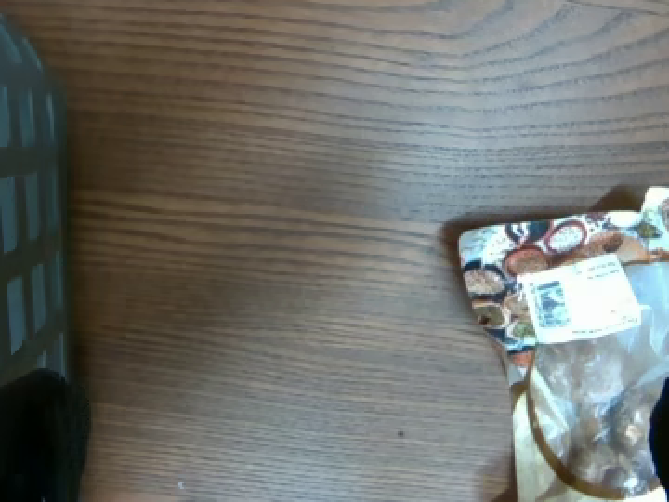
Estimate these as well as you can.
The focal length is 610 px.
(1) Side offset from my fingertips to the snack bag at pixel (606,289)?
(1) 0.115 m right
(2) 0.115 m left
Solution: 1
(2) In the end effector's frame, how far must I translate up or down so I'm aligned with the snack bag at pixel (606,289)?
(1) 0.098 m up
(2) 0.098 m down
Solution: 2
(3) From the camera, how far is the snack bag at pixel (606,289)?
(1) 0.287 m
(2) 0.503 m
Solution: 1
